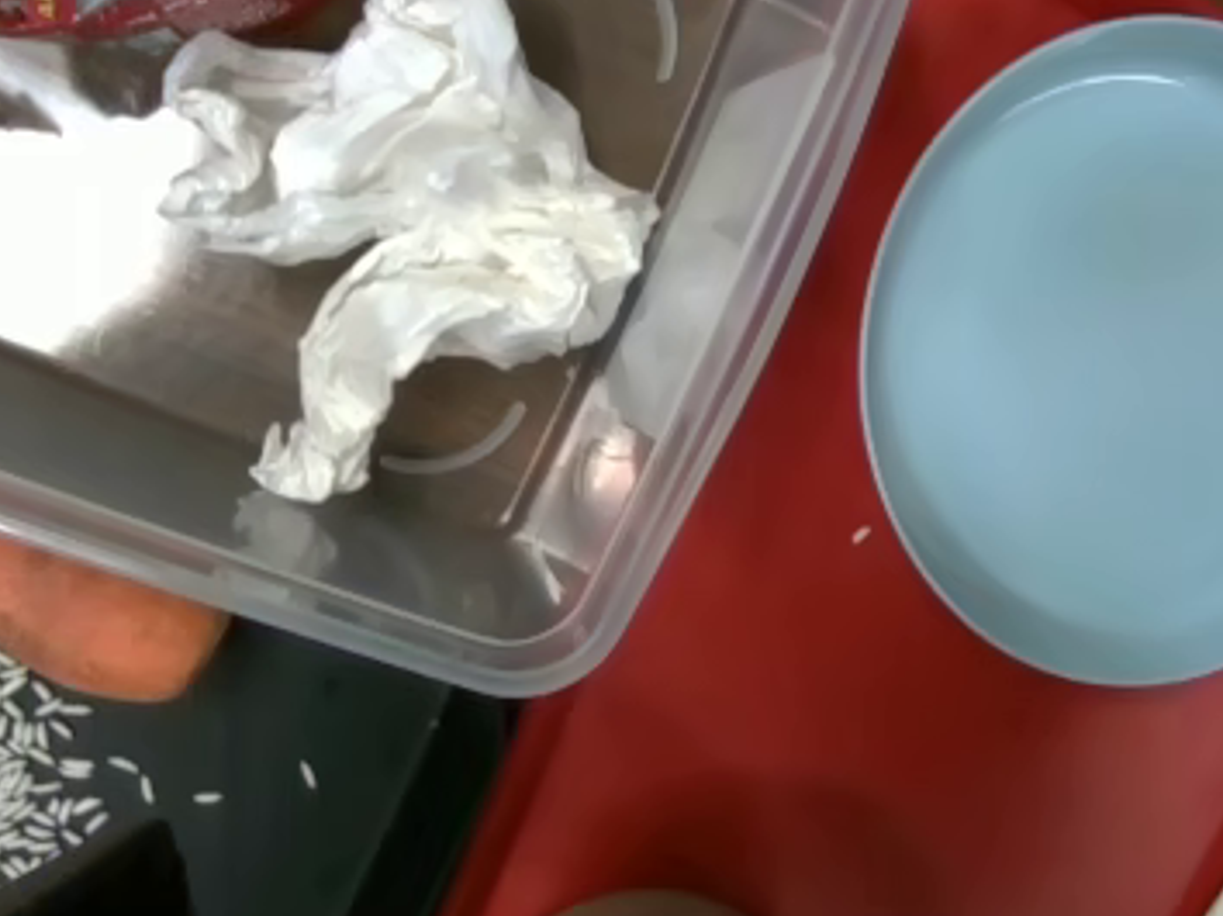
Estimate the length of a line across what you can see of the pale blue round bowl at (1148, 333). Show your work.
True span ≈ 18.6 cm
Opposite edges: (1146, 19), (1146, 682)
Apparent span = 682 − 19 = 663 px
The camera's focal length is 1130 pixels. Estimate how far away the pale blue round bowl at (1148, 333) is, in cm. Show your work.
Distance = focal length × true span / apparent span = 1130 × 18.6 / 663 = 31.7 cm
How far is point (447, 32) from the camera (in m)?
0.227
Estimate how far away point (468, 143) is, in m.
0.236
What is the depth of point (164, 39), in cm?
23.5
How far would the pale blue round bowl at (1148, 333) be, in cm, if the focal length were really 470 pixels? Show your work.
Distance = focal length × true span / apparent span = 470 × 18.6 / 663 = 13.2 cm
